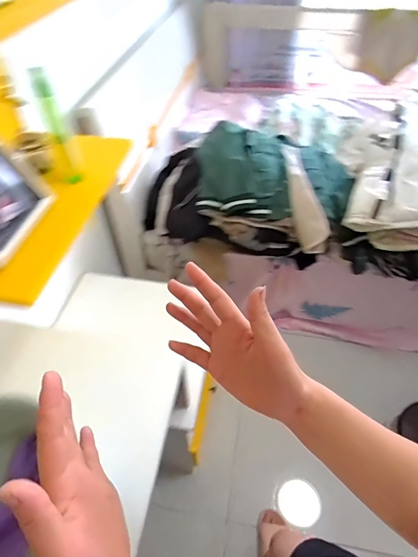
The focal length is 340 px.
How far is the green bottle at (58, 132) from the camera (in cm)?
62.9
